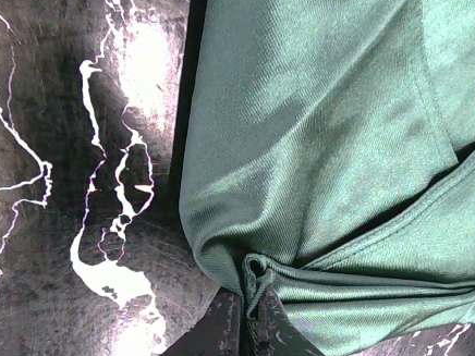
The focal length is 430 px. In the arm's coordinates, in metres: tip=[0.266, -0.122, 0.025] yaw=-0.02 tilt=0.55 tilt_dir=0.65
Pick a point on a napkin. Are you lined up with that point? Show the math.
Napkin: pixel (344, 138)
Where the gripper would land: (253, 295)
Gap right in the image ~ 0.040 m
Gap up in the image ~ 0.048 m
Image right, in the arm's axes = (cos(yaw), sin(yaw)) = (cos(-0.02), sin(-0.02)) = (1.000, -0.020)
Image up, in the arm's axes = (-sin(yaw), cos(yaw)) = (0.020, 1.000)
Move = gap right * image right + gap up * image up = 0.040 * (1.000, -0.020) + 0.048 * (0.020, 1.000) = (0.041, 0.047) m
Goal = tip + move = (0.266, -0.122) + (0.041, 0.047) = (0.307, -0.075) m
Length of the move = sqrt(0.041**2 + 0.047**2) = 0.062 m
Lined up (within 0.02 m)? 0.062 >= 0.02, so no
